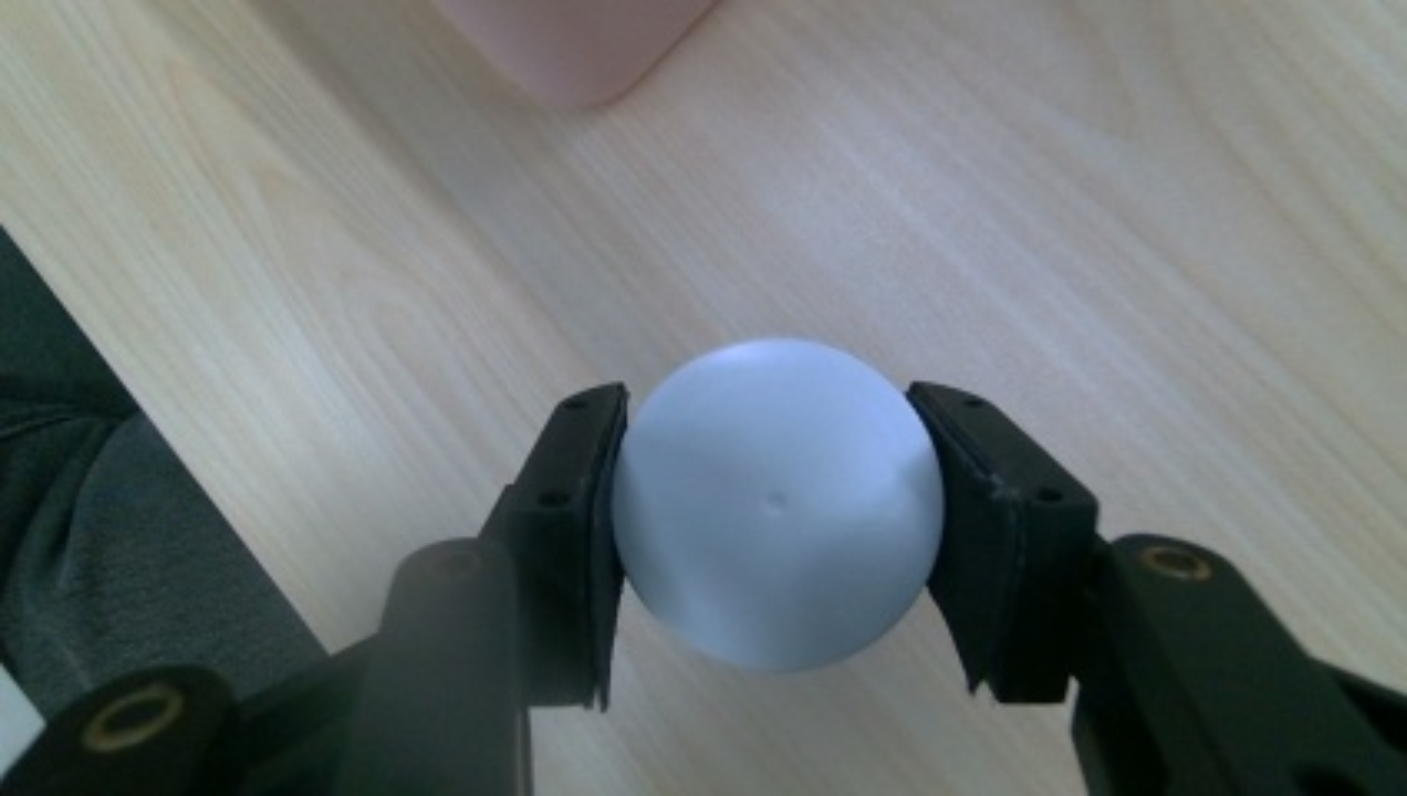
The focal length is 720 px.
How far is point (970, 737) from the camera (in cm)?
17.5
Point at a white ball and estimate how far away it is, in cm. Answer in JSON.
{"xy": [778, 479], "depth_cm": 8.4}
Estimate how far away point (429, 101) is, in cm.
19.0
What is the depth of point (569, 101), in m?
0.183
